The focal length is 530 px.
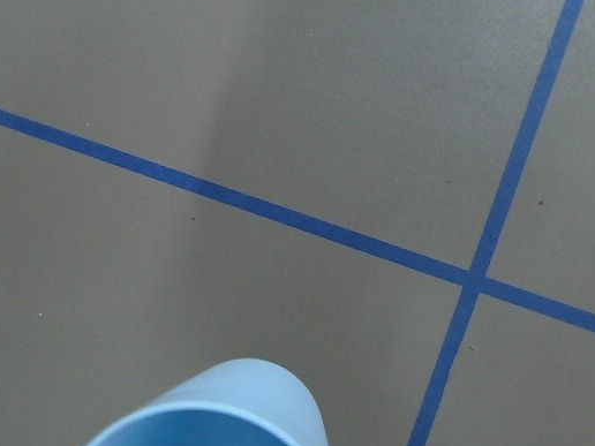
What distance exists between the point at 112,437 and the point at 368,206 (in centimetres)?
20.0

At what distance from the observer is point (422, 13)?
32.4cm

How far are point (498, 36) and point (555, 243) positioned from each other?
128 millimetres

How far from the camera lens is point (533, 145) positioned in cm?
31.6

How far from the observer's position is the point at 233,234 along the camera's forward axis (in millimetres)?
335

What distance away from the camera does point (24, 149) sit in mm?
351

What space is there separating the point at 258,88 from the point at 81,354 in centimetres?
20.7

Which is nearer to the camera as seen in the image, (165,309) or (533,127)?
(533,127)

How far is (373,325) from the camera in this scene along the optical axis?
326mm

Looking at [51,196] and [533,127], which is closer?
[533,127]

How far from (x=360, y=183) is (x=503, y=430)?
0.554ft

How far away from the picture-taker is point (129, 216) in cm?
34.3

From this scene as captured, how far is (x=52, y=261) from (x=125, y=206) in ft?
0.20

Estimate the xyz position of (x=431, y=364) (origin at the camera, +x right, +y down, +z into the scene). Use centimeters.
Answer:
(8.1, 8.5, 32.2)

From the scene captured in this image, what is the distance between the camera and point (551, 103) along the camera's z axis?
0.32m

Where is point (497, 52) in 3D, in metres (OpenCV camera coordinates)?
(0.119, -0.102, 0.319)

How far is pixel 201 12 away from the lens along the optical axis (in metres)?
0.34

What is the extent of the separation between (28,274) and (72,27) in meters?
0.17

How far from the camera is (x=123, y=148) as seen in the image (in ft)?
1.13

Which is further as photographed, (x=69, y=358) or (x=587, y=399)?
(x=69, y=358)

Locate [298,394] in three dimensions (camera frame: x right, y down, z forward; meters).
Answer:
(0.000, 0.077, 0.238)
